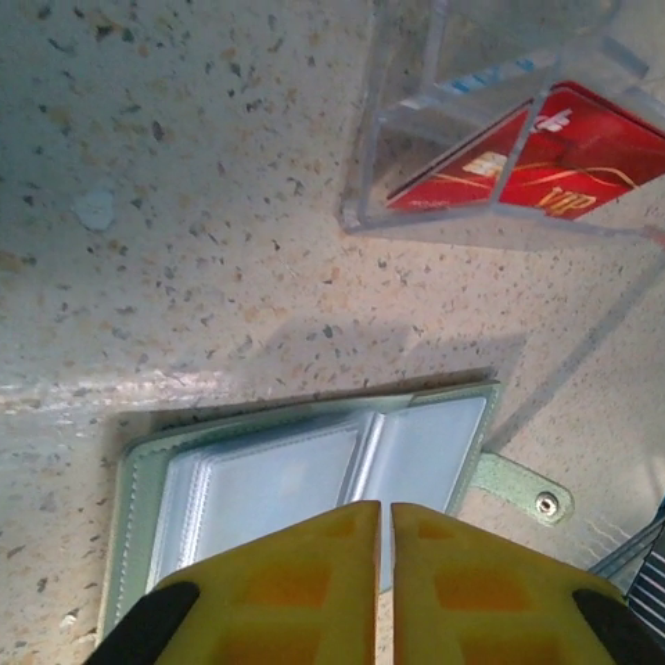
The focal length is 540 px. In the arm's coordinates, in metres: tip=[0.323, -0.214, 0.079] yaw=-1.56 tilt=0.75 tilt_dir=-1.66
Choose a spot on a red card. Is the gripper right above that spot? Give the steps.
Red card: pixel (589, 153)
Spot straight below the gripper: (202, 364)
Gap right in the picture ~ 0.094 m
Gap up in the picture ~ 0.045 m
Picture right, in the arm's axes = (cos(yaw), sin(yaw)) = (cos(-1.56), sin(-1.56)) = (0.011, -1.000)
Picture up, in the arm's axes = (-sin(yaw), cos(yaw)) = (1.000, 0.011)
Move = gap right * picture right + gap up * picture up = 0.094 * (0.011, -1.000) + 0.045 * (1.000, 0.011) = (0.046, -0.094) m
Target = tip + move = (0.323, -0.214) + (0.046, -0.094) = (0.369, -0.308) m
Length of the move = sqrt(0.046**2 + (-0.094)**2) = 0.105 m
Lined up (within 0.02 m)? 0.105 >= 0.02, so no
